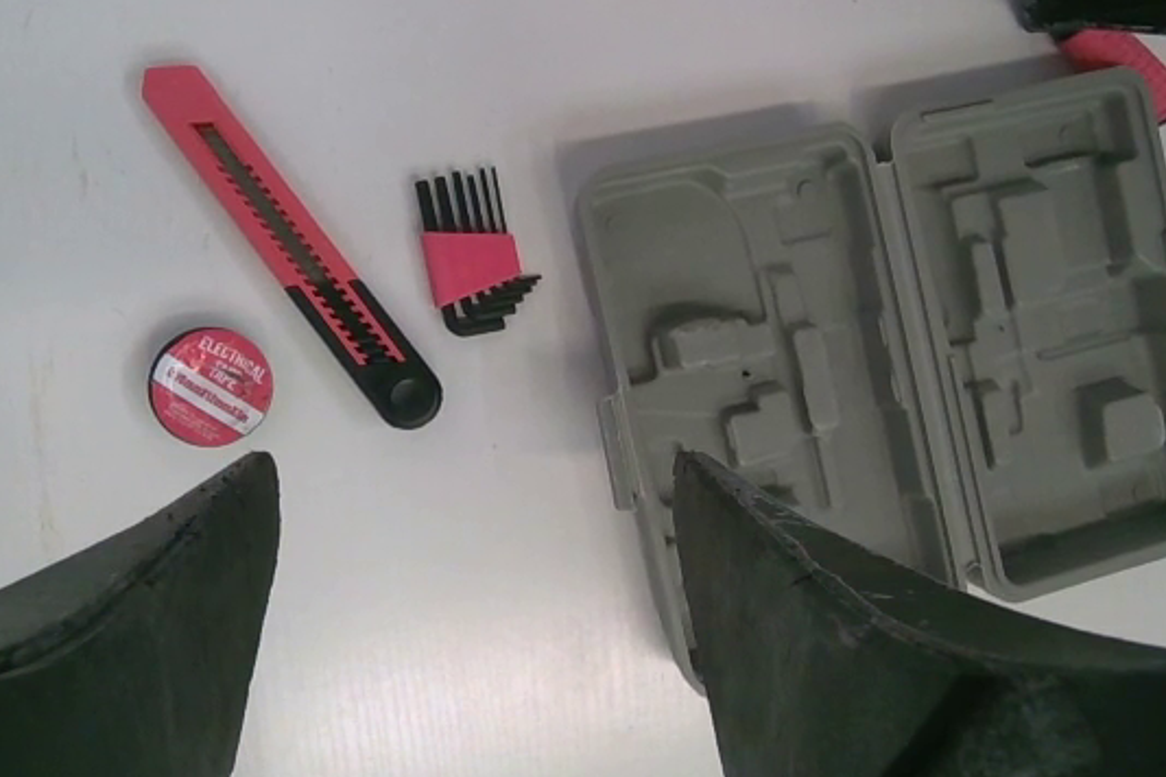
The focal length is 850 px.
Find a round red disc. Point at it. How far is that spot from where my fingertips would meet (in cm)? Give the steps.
Where the fingertips would meet: at (473, 474), depth ≈ 14.9 cm
Round red disc: at (210, 385), depth ≈ 30.0 cm
Ahead = object depth - fingertip depth = 30.0 - 14.9 = 15.1 cm
Right of the fingertips ≈ -9.5 cm
Down from the fingertips ≈ -1.3 cm
Total distance = √(ahead² + right² + down²) = √(15.1² + (-9.5)² + (-1.3)²) = 17.9 cm
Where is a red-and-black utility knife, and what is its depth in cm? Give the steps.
Pixel: (289, 247)
Edge pixels: (158, 69), (428, 423)
Span in the image = √((428 - 158)² + (423 - 69)²) = 445 px
Physical span ≈ 15.9 cm
Distance from the camera = focal length · physical span / span in the image = 850 · 15.9 / 445 = 30.4 cm
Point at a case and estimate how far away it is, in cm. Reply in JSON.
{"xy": [896, 345], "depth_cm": 33.3}
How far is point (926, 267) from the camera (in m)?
0.332
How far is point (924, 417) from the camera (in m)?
0.331
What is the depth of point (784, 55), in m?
0.348
